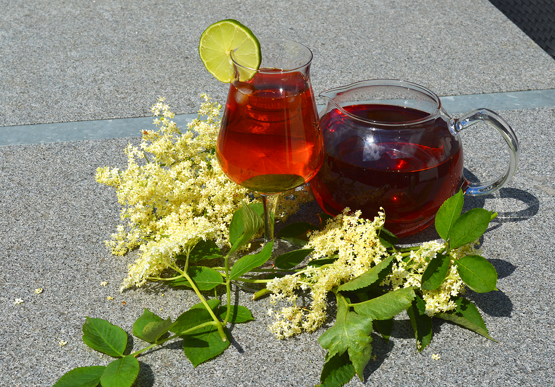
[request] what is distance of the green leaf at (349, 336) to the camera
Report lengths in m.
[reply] 0.520
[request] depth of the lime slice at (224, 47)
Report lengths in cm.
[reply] 57.7
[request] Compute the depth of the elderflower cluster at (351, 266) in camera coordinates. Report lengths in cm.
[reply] 56.5
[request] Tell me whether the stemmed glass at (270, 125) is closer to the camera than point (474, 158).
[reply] Yes.
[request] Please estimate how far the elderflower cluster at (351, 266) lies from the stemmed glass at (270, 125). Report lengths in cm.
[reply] 12.2
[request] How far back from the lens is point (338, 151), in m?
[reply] 0.613
